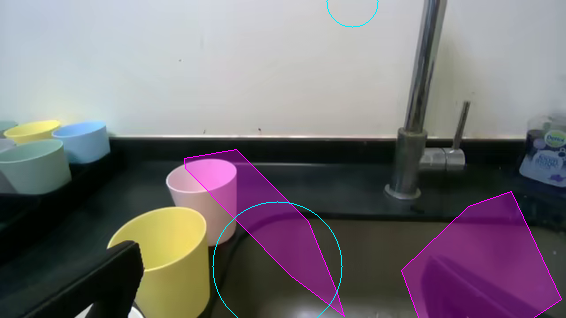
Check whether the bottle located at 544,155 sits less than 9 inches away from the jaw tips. no
